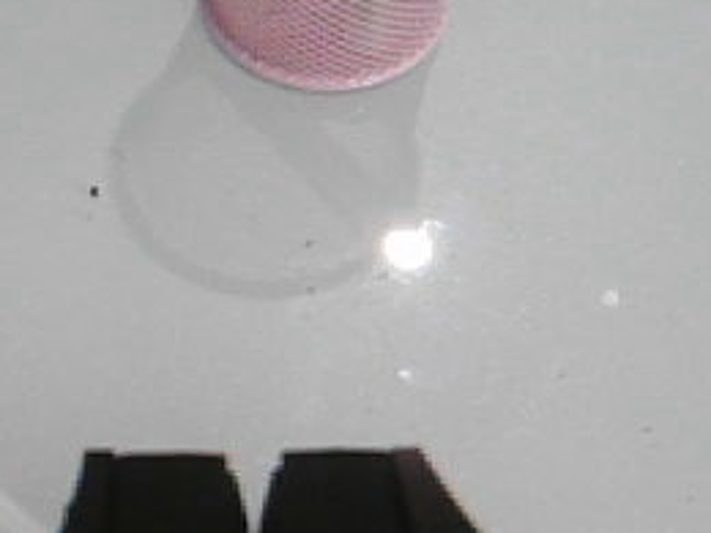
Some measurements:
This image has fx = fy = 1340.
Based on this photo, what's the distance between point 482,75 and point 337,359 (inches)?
Around 5 in.
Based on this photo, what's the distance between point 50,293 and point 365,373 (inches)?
Around 4 in.
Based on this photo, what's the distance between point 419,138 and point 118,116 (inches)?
Around 4 in.
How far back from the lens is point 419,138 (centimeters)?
It's 42 cm away.
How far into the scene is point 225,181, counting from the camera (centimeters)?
Close to 40 cm.
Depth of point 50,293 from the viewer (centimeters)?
Roughly 37 cm from the viewpoint.
